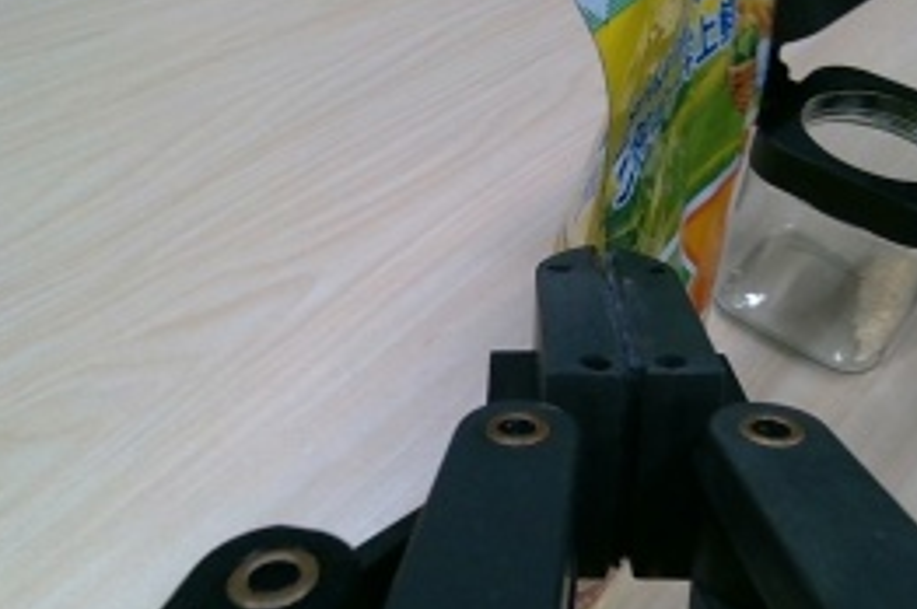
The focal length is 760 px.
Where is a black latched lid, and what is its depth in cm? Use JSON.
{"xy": [908, 211], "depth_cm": 22.8}
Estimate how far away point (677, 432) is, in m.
0.086
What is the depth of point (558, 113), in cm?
40.2
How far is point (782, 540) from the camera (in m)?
0.062
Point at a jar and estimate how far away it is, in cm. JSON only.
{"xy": [845, 232], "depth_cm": 25.1}
